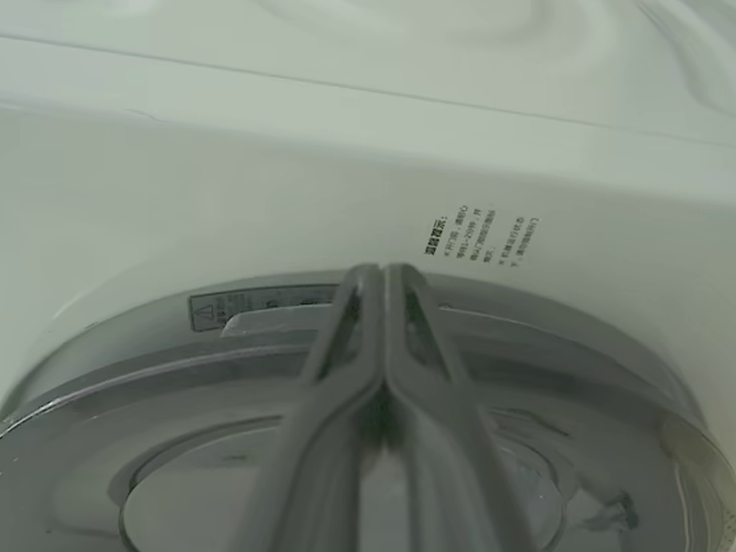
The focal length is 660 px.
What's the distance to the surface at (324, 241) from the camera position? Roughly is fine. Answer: 279mm.
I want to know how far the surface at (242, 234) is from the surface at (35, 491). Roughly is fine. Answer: 177mm.
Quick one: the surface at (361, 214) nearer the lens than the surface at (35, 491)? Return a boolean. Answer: True
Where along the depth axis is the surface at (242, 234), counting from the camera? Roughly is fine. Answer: 277mm.
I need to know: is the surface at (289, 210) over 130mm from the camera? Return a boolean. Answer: True
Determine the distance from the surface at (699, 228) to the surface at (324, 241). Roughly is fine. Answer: 153mm.
